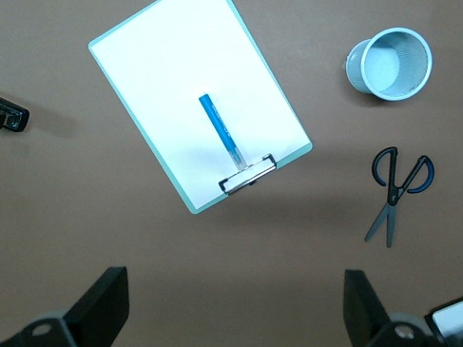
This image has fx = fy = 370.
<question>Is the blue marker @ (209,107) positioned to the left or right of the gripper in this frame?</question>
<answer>left</answer>
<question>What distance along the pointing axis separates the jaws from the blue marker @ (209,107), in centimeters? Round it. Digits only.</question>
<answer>40</answer>
